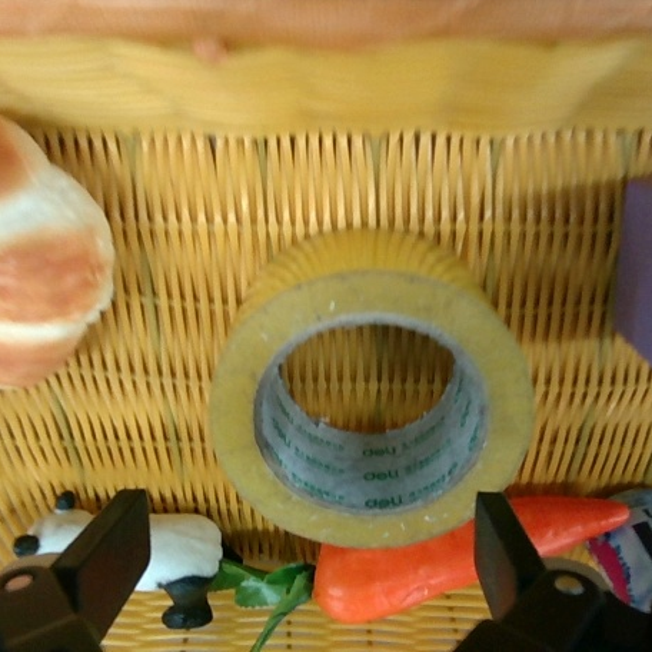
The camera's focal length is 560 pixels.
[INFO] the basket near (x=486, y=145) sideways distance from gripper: Right: 6.1cm.
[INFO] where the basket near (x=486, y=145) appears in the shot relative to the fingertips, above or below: Above.
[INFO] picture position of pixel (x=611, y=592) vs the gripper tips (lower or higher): Lower.
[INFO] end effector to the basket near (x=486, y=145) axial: 4.5cm.
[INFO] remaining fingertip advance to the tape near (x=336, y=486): 5.1cm.
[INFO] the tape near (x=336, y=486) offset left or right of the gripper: Right: 0.7cm.
